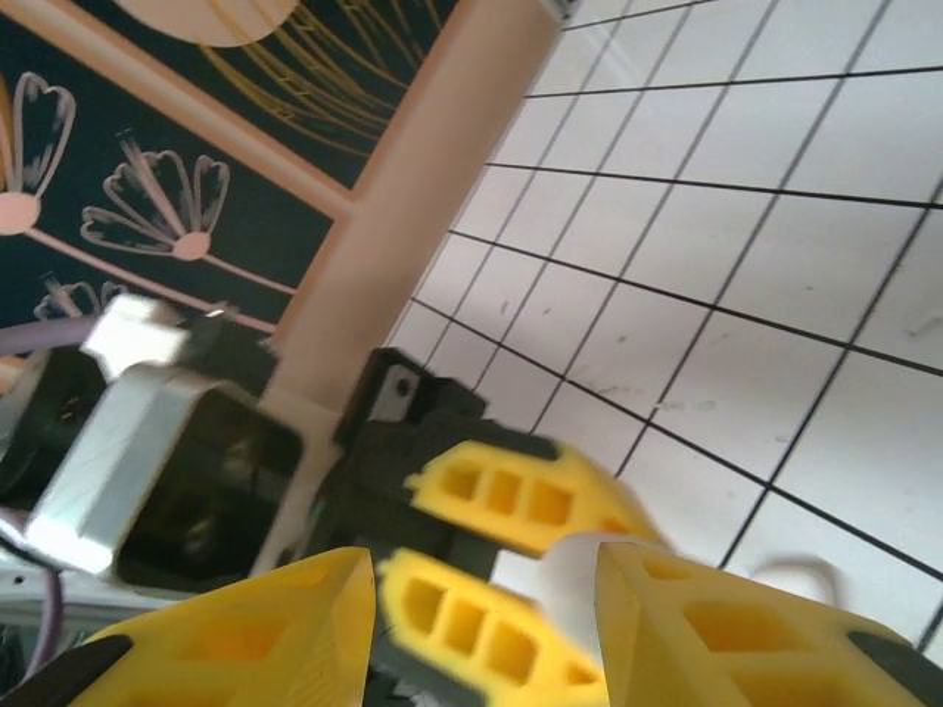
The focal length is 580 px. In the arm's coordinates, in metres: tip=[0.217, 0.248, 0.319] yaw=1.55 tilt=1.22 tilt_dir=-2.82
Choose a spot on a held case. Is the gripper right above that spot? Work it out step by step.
Held case: pixel (578, 582)
Going straight down, the gripper lands at: (570, 599)
Gap right in the image ≈ 0.002 m
Gap up in the image ≈ 0.003 m
Image right, in the arm's axes = (cos(yaw), sin(yaw)) = (cos(1.55), sin(1.55)) = (0.021, 1.000)
Image up, in the arm's axes = (-sin(yaw), cos(yaw)) = (-1.000, 0.021)
Move = gap right × image right + gap up × image up = 0.002 × (0.021, 1.000) + 0.003 × (-1.000, 0.021) = (-0.003, 0.002) m
New position = tip + move = (0.217, 0.248) + (-0.003, 0.002) = (0.214, 0.250) m
Distance to move = √((-0.003)² + 0.002²) = 0.004 m
Lined up (within 0.02 m)? 0.004 < 0.02, so yes
